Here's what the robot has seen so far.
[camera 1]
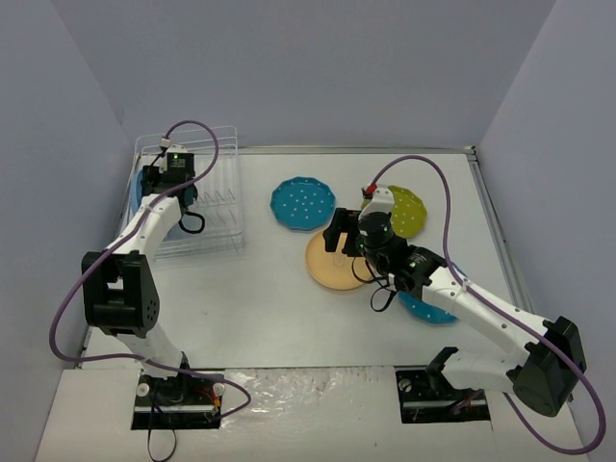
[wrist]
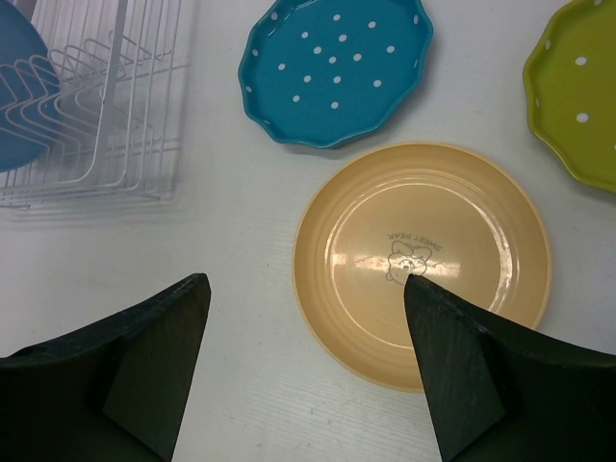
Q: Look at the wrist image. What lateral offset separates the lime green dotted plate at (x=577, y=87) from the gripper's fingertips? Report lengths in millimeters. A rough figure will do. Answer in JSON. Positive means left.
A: {"left_mm": -214}
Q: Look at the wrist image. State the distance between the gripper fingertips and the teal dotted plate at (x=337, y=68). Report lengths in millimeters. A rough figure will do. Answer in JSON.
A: {"value_mm": 293}
